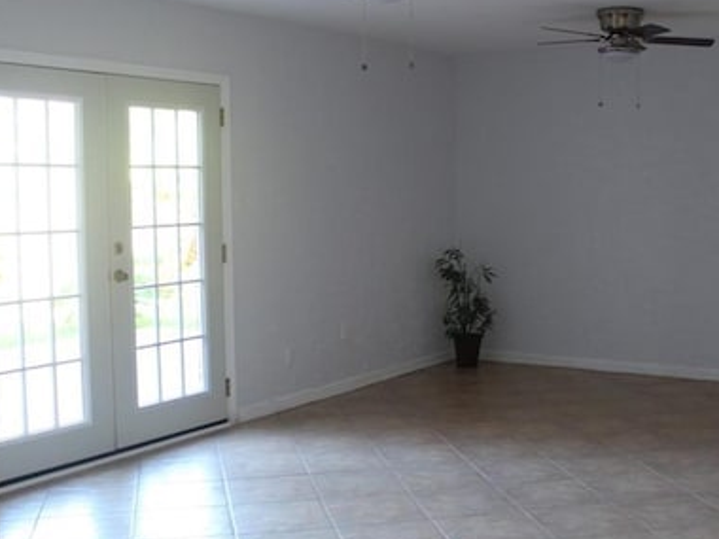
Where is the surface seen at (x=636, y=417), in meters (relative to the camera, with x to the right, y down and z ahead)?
(1.70, 0.91, 6.29)

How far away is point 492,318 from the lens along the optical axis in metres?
8.27

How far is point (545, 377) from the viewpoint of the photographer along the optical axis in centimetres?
758

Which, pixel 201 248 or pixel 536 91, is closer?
pixel 201 248

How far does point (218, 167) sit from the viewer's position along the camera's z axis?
20.3ft

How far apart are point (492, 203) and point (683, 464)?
343 centimetres

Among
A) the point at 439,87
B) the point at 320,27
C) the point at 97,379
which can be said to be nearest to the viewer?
the point at 97,379

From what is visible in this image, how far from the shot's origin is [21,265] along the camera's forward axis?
5.12m

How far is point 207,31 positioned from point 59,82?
1.09 meters

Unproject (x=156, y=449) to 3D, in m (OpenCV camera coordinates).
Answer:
(-1.10, 0.98, 5.79)

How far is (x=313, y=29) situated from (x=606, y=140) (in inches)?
94.1

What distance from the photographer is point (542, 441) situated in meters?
5.78

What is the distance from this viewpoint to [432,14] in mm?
6232

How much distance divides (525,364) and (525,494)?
335 cm

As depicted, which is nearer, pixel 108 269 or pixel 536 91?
pixel 108 269

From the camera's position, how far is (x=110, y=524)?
179 inches

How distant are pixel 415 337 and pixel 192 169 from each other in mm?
2618

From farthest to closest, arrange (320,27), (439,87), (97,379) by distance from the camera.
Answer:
(439,87) → (320,27) → (97,379)

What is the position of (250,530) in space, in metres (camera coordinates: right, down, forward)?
(-0.45, 1.10, 4.43)

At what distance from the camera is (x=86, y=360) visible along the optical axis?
5446mm

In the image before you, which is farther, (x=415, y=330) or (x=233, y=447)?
(x=415, y=330)

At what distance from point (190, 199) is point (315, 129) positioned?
1203 millimetres

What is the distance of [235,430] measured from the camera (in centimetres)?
618
